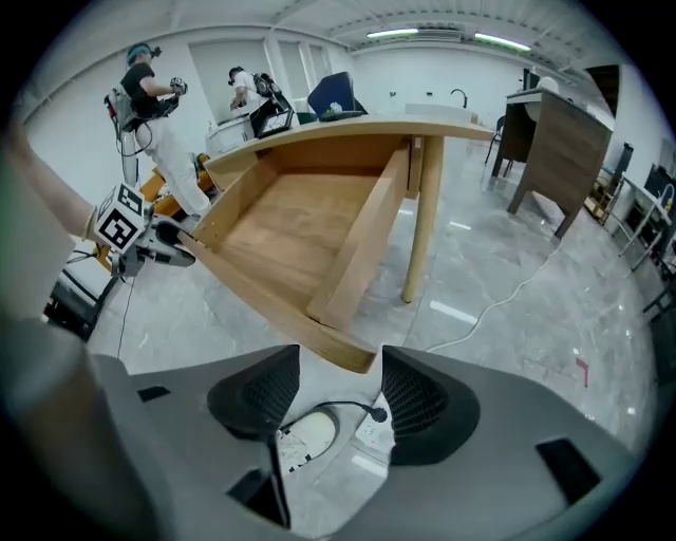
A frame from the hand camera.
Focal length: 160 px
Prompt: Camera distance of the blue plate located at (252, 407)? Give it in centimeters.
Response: No blue plate in view, so I can't say.

Prompt: Which is the more distant of the table leg located at (421, 217) and the surface at (323, 368)?
Response: The surface at (323, 368).

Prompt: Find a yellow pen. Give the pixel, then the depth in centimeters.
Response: This photo doesn't show any yellow pen.

Prompt: Quick one: depth of the surface at (481, 295)? Give it in centimeters.
Response: 42.9 cm.

